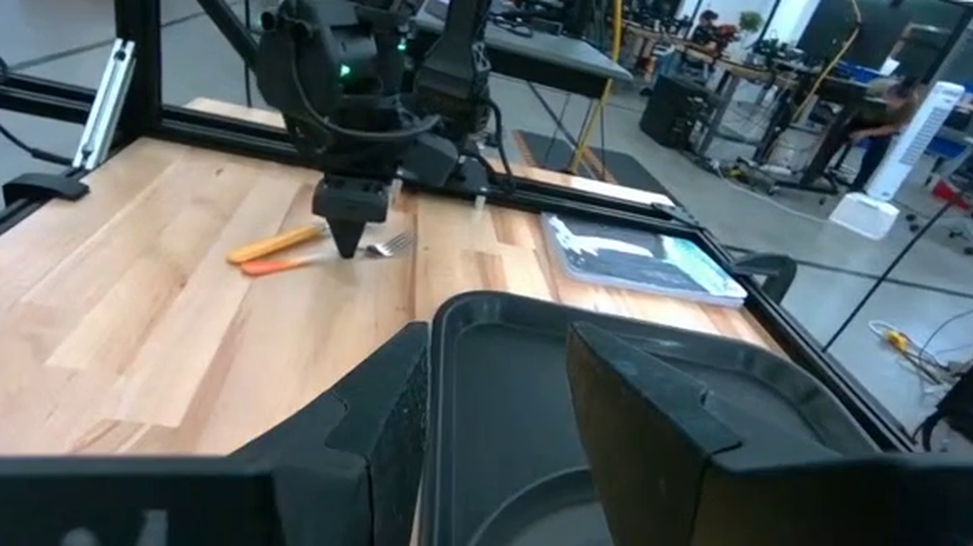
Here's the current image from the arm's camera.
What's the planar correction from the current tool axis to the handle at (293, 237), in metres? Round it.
left: 0.16 m / down: 0.12 m
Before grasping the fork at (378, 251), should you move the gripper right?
no
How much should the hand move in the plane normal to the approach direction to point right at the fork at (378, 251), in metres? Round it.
left: 0.09 m / down: 0.14 m
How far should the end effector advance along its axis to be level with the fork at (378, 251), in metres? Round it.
0.41 m
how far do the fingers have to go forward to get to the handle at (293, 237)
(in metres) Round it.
0.39 m
